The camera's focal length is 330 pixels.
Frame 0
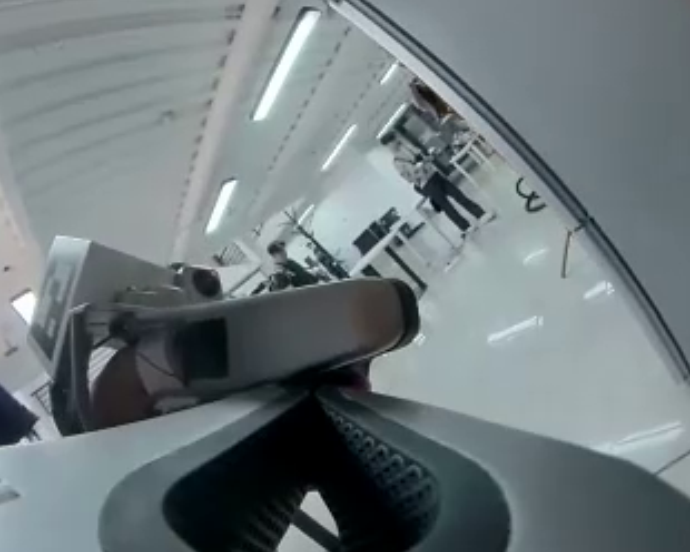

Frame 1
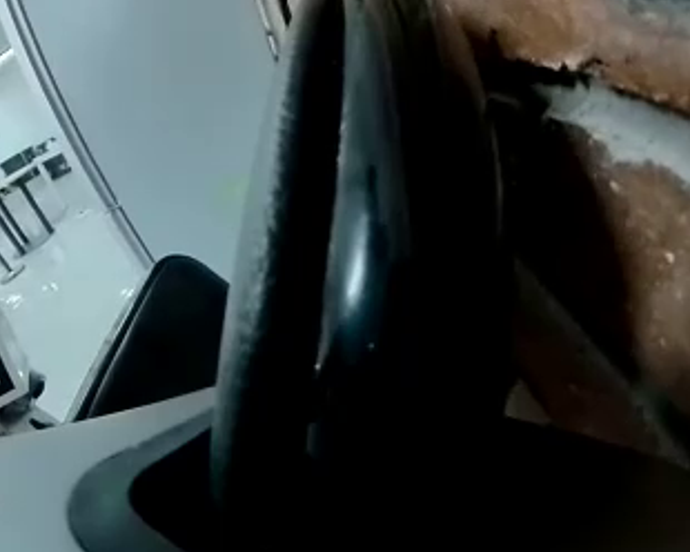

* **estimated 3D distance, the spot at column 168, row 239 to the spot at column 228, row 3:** 0.59m
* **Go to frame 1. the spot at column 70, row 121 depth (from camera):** 0.57m
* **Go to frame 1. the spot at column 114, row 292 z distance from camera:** 1.81m
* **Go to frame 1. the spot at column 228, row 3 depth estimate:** 0.51m
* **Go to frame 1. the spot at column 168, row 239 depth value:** 0.81m
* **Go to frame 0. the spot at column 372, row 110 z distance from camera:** 3.98m
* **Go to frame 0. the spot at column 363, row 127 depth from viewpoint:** 4.06m
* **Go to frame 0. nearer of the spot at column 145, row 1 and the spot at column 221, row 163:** the spot at column 145, row 1
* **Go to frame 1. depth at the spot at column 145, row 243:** 0.80m
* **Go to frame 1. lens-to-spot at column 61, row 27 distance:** 0.44m
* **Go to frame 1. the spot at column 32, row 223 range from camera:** 2.82m
